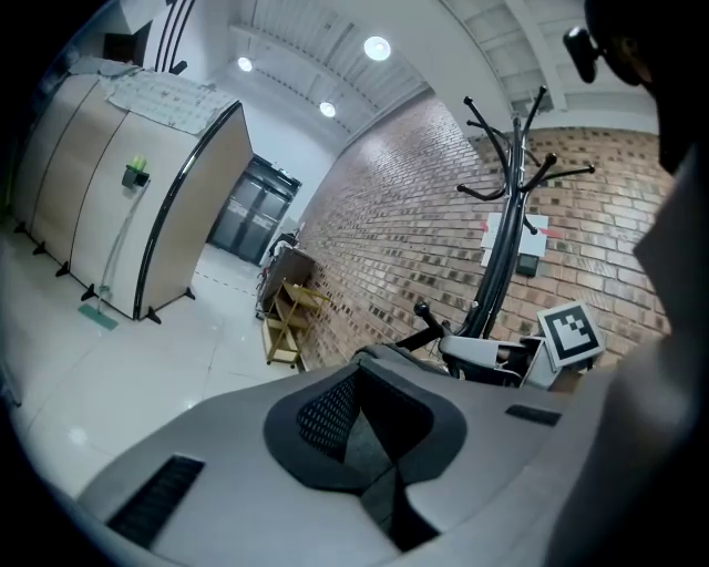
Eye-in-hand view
Is the spot at pixel (381,245) in front of the spot at pixel (317,240), as seen from the camera? Answer yes or no.
yes
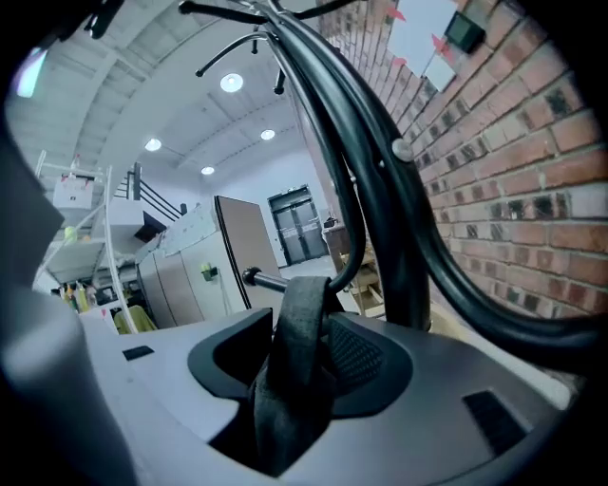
Is the spot at pixel (366,301) in front of the spot at pixel (274,112), as seen from the camera? Answer yes or no.
yes
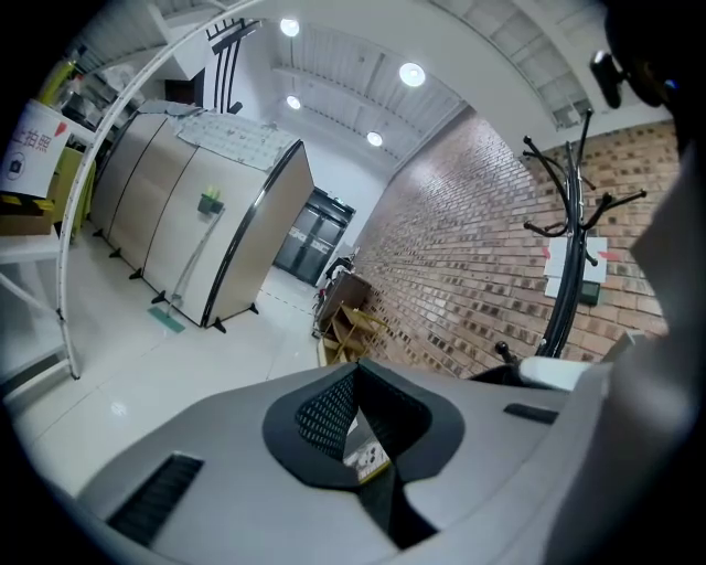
Is the spot at pixel (355,329) in front of the spot at pixel (403,136), as seen from the camera? Answer yes or no.
yes
